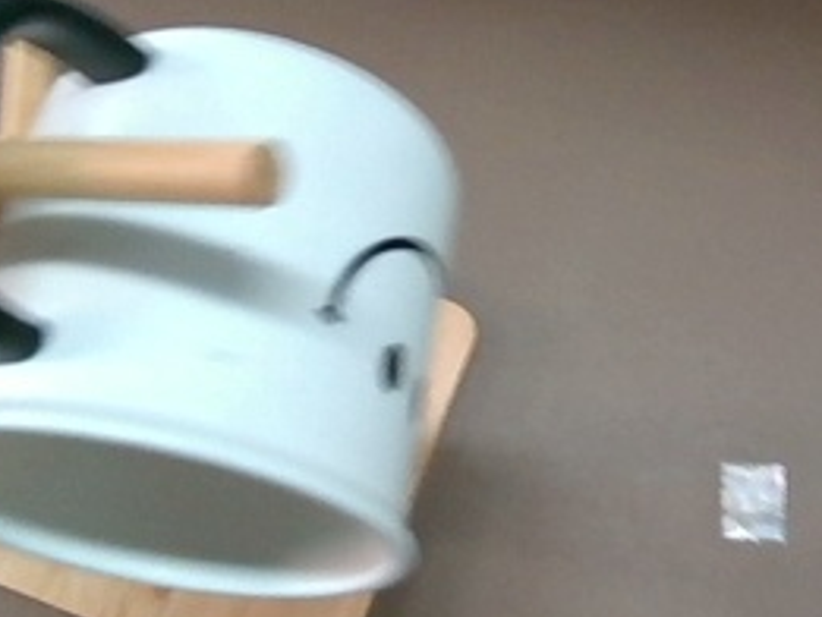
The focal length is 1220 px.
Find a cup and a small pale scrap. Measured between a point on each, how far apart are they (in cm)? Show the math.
Cup: at (184, 313), depth ≈ 20.0 cm
Small pale scrap: at (751, 508), depth ≈ 48.0 cm
Difference across the image ≈ 17.0 cm
Depth difference = 48.0 - 20.0 = 28.0 cm
Straight-line distance = sqrt(difference across the image^2 + depth difference^2) = sqrt(17.0^2 + 28.0^2) = 32.8 cm
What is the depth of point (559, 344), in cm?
50.0
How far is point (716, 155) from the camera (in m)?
0.530
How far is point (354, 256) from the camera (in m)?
0.222
